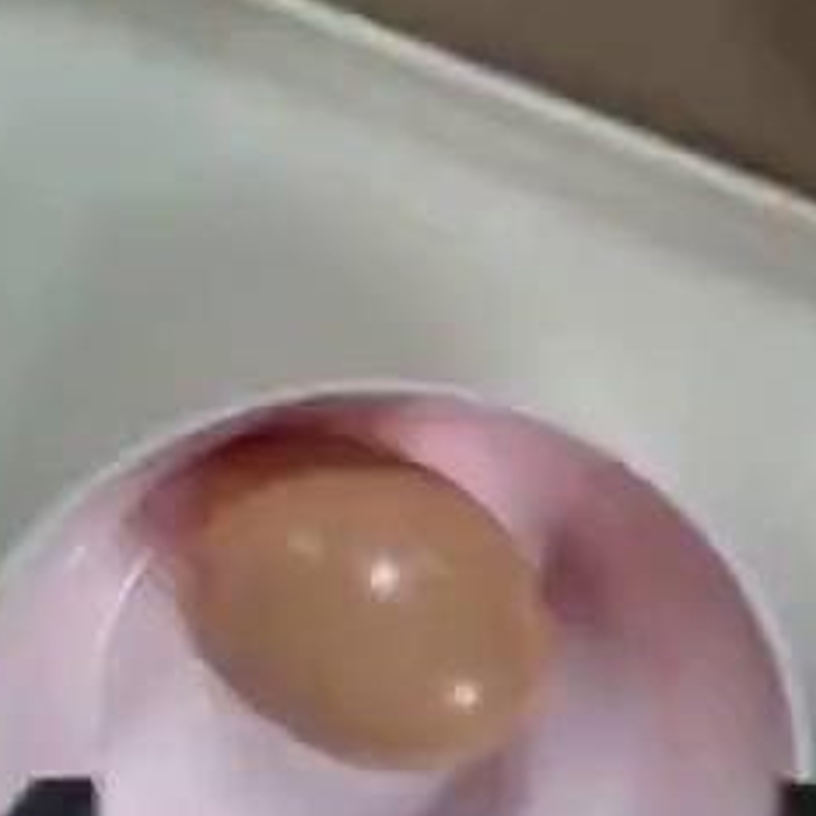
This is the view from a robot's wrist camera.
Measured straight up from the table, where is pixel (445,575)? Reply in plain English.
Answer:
It's 5.0 centimeters up.
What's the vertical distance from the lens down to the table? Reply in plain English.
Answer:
The camera is at 21.7 centimeters.
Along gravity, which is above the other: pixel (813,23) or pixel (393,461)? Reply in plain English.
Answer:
Pixel (393,461) is higher.
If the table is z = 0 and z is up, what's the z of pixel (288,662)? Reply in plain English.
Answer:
Its height is 5.1 centimeters.
